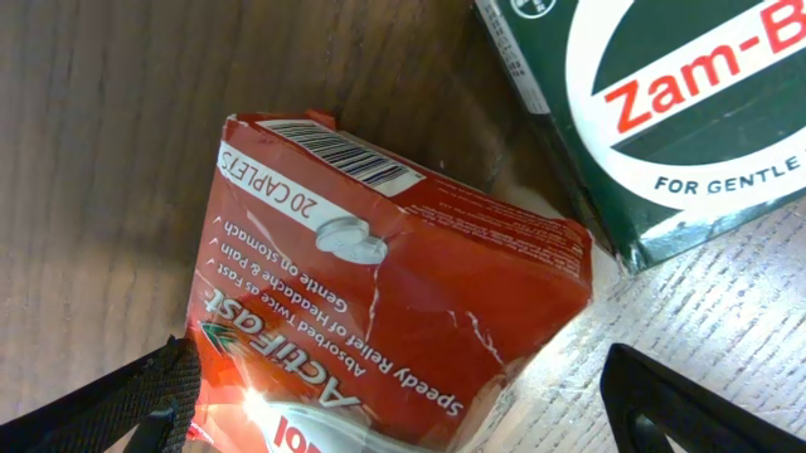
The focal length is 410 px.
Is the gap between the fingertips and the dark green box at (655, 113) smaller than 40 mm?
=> no
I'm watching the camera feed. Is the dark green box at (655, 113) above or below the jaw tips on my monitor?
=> above
